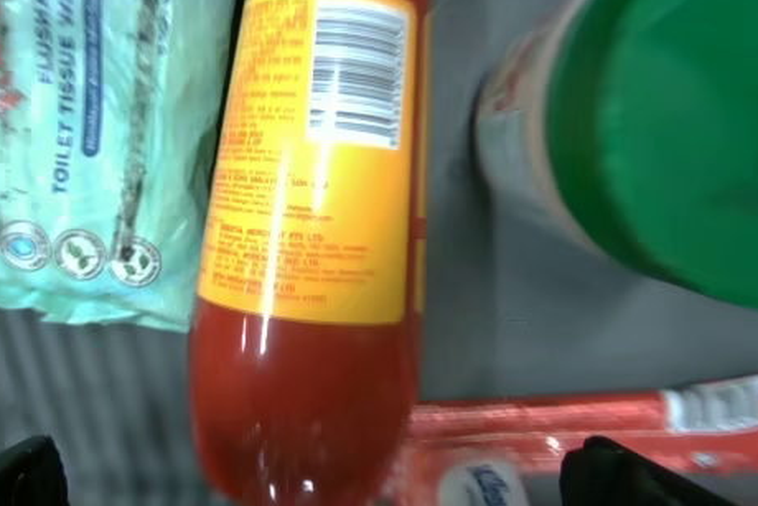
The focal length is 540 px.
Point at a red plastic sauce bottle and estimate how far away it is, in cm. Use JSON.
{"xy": [305, 340], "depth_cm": 11.3}
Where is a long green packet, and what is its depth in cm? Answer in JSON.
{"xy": [88, 55], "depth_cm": 13.4}
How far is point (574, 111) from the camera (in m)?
0.084
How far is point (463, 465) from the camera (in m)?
0.159
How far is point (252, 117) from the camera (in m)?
0.115
